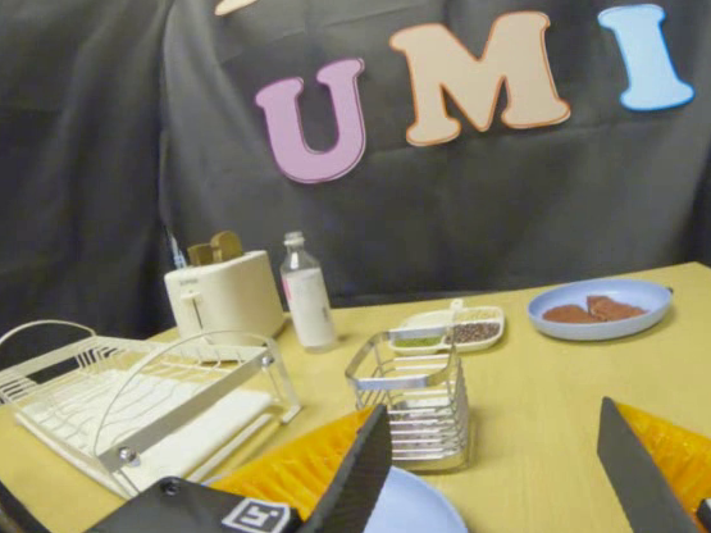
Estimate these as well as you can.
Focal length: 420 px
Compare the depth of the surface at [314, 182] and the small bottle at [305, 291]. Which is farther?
the surface at [314, 182]
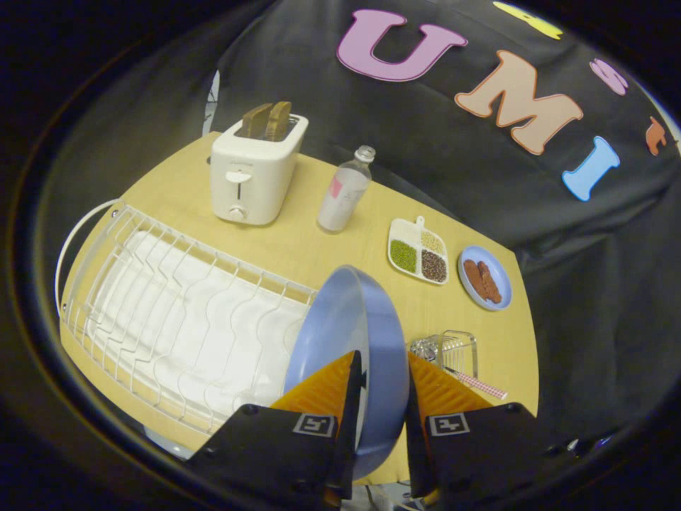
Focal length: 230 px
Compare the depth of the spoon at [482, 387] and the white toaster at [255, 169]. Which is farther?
the white toaster
